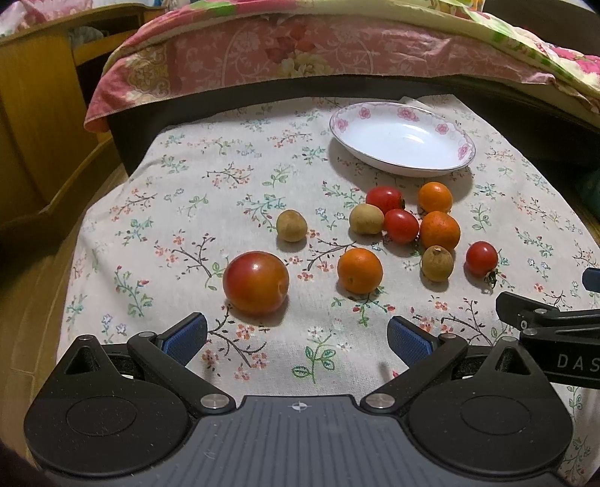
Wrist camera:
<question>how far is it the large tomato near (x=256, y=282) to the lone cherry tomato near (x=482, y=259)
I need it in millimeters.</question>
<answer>172 millimeters.</answer>
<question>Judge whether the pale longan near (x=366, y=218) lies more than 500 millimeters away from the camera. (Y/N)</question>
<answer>N.</answer>
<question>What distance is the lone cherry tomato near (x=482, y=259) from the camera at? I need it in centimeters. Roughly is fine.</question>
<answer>19 centimeters.</answer>
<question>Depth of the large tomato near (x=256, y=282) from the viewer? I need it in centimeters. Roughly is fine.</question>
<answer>17 centimeters.</answer>
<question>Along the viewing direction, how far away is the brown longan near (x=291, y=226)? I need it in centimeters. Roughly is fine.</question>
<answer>22 centimeters.</answer>
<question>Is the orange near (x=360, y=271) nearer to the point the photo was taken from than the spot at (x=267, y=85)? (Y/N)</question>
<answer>Y.</answer>
